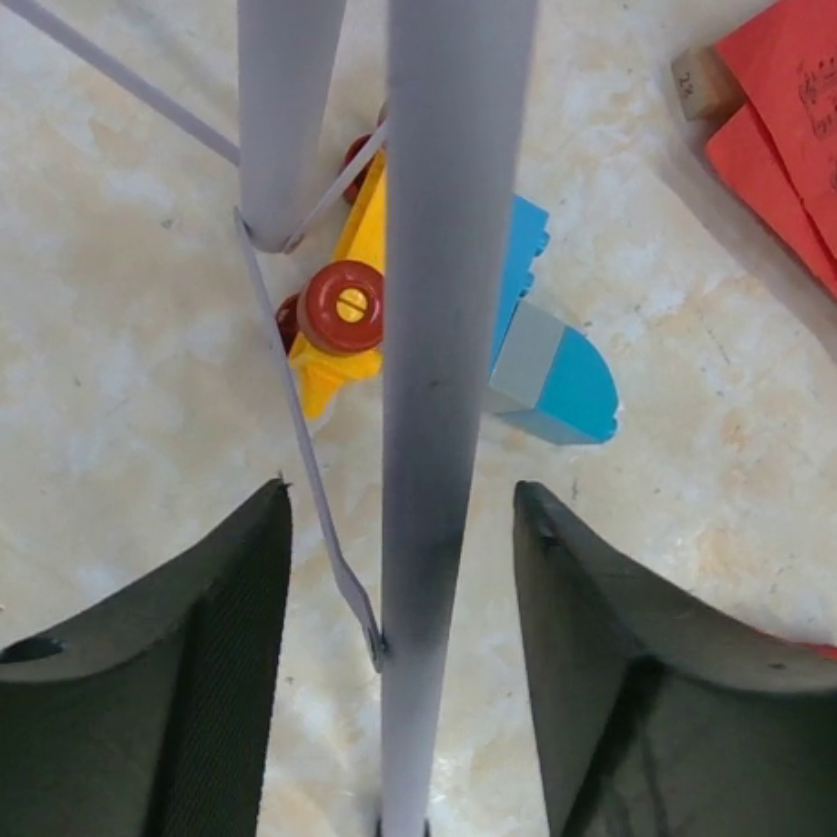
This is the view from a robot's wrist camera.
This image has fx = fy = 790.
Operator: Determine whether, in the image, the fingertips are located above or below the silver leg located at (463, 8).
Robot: Below
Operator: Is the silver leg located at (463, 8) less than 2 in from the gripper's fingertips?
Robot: No
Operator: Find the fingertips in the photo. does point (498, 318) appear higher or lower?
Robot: Higher
